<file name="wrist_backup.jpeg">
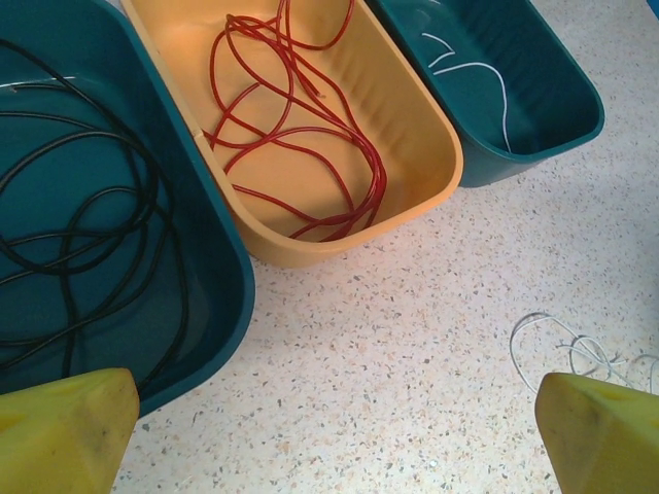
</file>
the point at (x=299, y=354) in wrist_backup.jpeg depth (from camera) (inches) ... 9.9
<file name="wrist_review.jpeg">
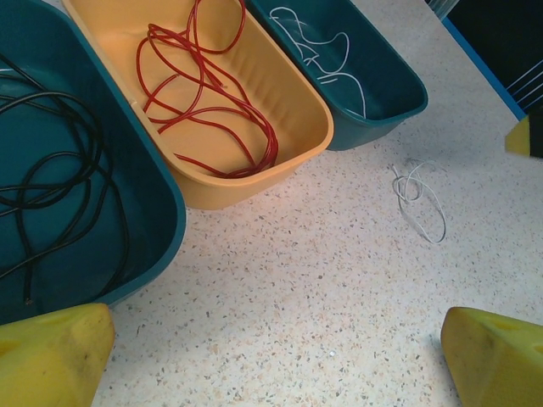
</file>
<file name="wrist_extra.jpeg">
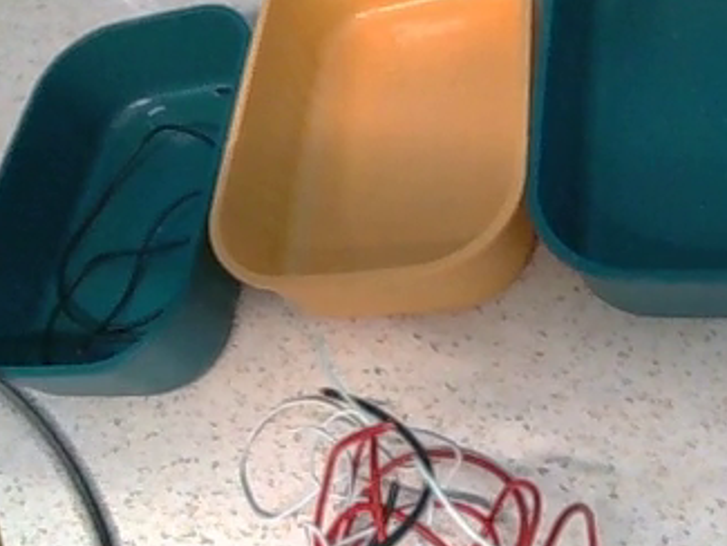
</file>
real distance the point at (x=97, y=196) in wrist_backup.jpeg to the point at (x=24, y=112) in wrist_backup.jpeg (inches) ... 2.8
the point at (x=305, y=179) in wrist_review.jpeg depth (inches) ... 13.5
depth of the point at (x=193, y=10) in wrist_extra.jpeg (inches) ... 21.2
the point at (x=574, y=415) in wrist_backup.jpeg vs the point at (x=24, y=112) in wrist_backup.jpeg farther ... point at (x=24, y=112) in wrist_backup.jpeg
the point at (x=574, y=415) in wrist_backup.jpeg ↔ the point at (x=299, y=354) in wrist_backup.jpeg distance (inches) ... 7.4
